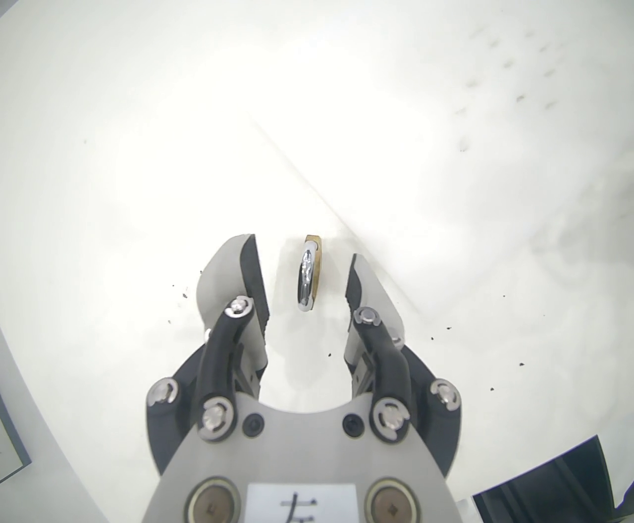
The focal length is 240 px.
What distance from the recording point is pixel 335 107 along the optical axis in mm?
159

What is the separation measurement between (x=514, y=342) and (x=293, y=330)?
0.526ft

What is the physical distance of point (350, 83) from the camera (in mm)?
157

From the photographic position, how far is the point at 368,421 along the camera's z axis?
6.0 centimetres

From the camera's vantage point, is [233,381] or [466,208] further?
[466,208]

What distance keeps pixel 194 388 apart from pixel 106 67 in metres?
0.25

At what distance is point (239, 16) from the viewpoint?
16.1 centimetres

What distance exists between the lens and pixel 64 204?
187 mm

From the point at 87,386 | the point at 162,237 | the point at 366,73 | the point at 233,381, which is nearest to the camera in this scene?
the point at 233,381

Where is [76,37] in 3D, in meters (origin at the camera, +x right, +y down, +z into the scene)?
(-0.200, -0.192, 0.174)

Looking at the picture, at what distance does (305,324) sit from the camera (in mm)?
176

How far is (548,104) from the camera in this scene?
145mm

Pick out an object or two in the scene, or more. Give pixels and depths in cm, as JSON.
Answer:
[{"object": "brass lock", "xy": [308, 277], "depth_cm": 11.7}]

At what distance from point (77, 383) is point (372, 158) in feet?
1.04

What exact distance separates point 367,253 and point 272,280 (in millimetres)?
71

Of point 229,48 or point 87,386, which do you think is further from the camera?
point 87,386

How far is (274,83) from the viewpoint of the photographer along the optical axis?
0.16m

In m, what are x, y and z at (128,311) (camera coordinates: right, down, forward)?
(-0.148, 0.042, 0.189)
